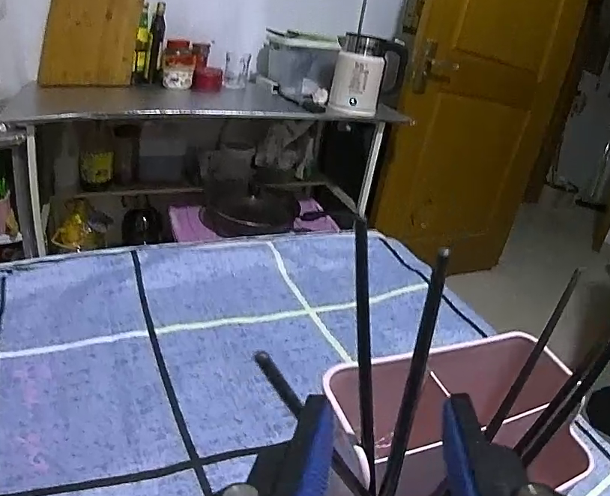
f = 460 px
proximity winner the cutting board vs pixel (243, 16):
The cutting board.
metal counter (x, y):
(212, 110)
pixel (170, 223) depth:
1.45 m.
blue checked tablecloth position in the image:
(17, 412)
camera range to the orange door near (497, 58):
1.49 m.
